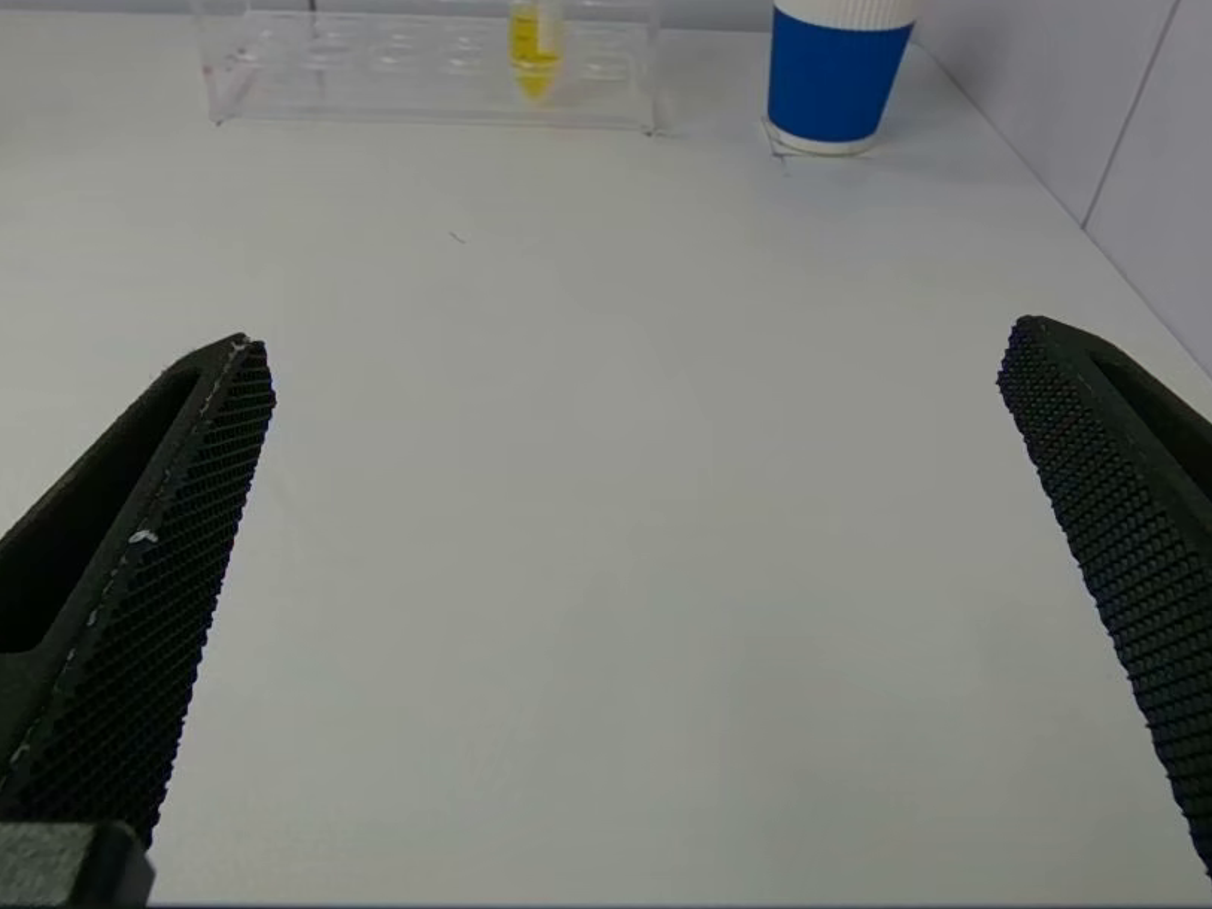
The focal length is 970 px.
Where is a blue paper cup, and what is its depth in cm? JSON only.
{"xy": [843, 17], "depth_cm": 45.4}
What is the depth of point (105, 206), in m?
0.44
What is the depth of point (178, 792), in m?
0.22
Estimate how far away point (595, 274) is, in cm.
40.8
